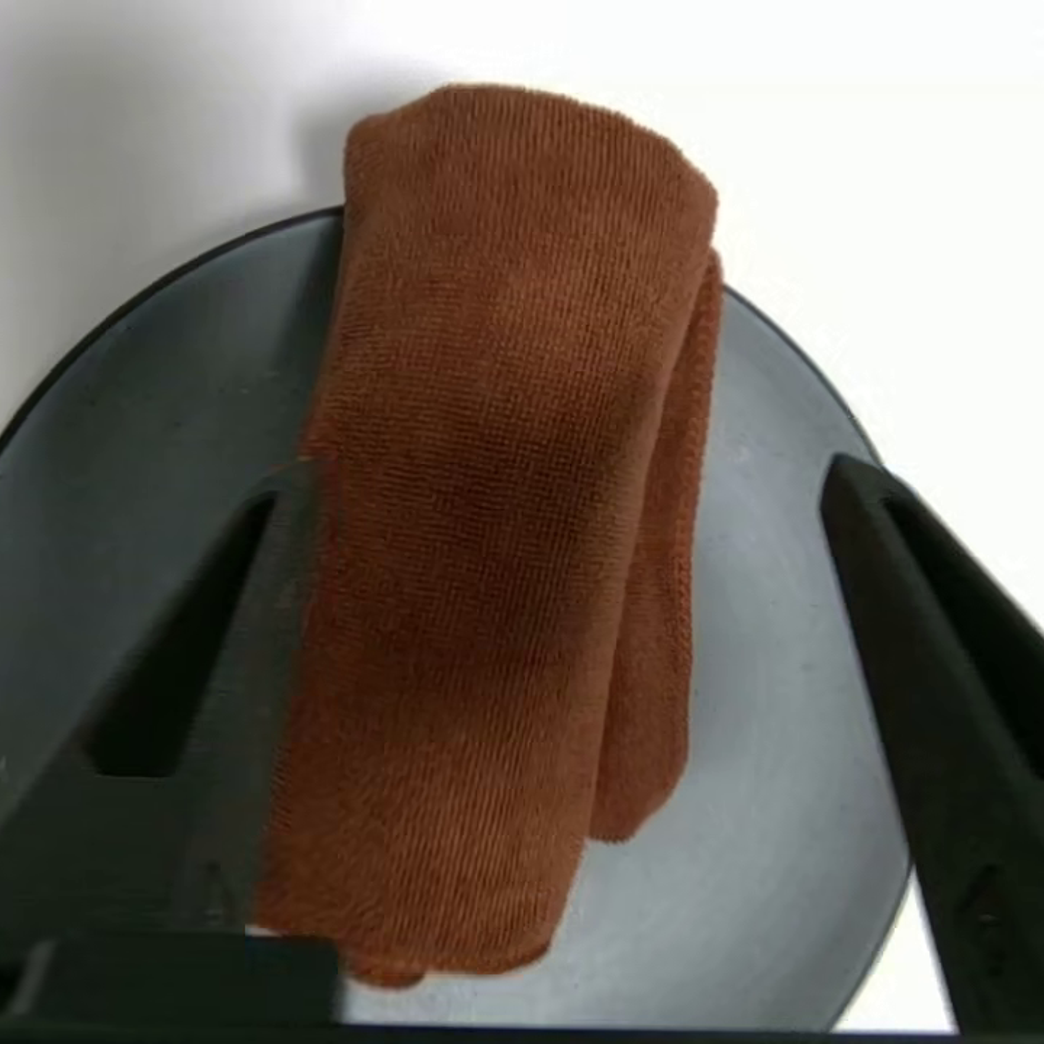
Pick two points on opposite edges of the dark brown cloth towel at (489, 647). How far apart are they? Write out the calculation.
True size ≈ 17.2 cm
Edges: (458, 970), (544, 94)
Apparent size = √((544 − 458)² + (970 − 94)²) = 880 px
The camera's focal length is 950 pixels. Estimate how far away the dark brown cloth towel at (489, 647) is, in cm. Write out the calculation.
Depth = focal length × true size / apparent size = 950 × 17.2 / 880 = 18.6 cm
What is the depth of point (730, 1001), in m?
0.230
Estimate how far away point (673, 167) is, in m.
0.194
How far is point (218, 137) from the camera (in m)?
0.238
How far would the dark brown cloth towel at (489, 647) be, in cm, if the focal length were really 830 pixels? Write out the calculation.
Depth = focal length × true size / apparent size = 830 × 17.2 / 880 = 16.2 cm
